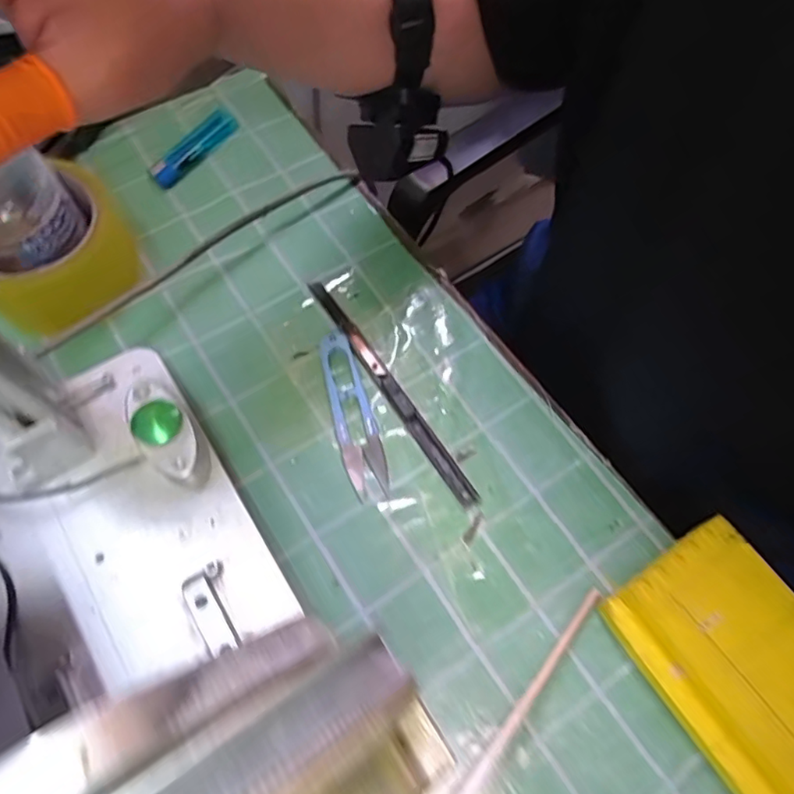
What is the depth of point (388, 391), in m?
0.343
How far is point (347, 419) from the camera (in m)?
0.335
